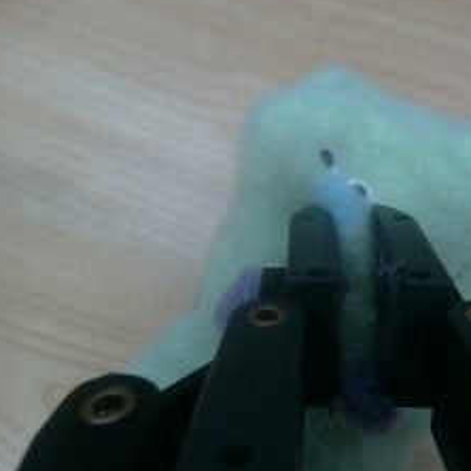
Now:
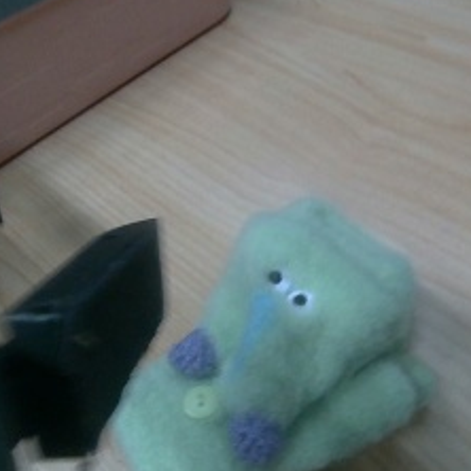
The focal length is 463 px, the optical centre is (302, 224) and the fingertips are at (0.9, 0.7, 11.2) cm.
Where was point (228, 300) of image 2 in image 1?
[269, 215]
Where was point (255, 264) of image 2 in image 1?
[300, 143]
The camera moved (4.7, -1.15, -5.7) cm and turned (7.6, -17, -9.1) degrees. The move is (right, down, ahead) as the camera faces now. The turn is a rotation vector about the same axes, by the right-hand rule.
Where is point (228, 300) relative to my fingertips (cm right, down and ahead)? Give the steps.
Same point in image 1: (269, 215)
Lens distortion: small
With the camera's turn undone = (269, 215) rotated by (-7.6, 17, 9.1) degrees = (405, 283)
Parallax in x = 405 - 228 = 177 px
Pixels from centre = 405 - 302 = 103 px
Depth = (focal length * move right - pixels from centre * move ahead) / parallax = (463 * 4.7 - 103 * (-5.7)) / 177 = (2176.1 - (-587.1)) / 177 = 2763.2 / 177 = 15.6 cm
Right of the camera = (x - centre x) * depth / focal length = (228 - 302) * 15.6 / 463 = -2.5 cm
Down from the camera = (y - centre y) * depth / focal length = (300 - 224) * 15.6 / 463 = 2.6 cm
From the fingertips = (right, down, depth) - fingertips = (-2.5, 2.6, 15.6) - (0.9, 0.7, 11.2) = (-3.4, 1.9, 4.4) cm
Between the fingers? no
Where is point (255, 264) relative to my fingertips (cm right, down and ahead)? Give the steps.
Same point in image 1: (300, 143)
Lens distortion: small
With the camera's turn undone = (300, 143) rotated by (-7.6, 17, 9.1) degrees = (449, 215)
Parallax in x = 449 - 255 = 194 px
Pixels from centre = 449 - 302 = 147 px
Depth = (focal length * move right - pixels from centre * move ahead) / parallax = (463 * 4.7 - 147 * (-5.7)) / 194 = (2176.1 - (-837.9)) / 194 = 3014 / 194 = 15.5 cm
Right of the camera = (x - centre x) * depth / focal length = (255 - 302) * 15.5 / 463 = -1.6 cm
Down from the camera = (y - centre y) * depth / focal length = (264 - 224) * 15.5 / 463 = 1.3 cm
From the fingertips = (right, down, depth) - fingertips = (-1.6, 1.3, 15.5) - (0.9, 0.7, 11.2) = (-2.5, 0.6, 4.3) cm
Between the fingers? no
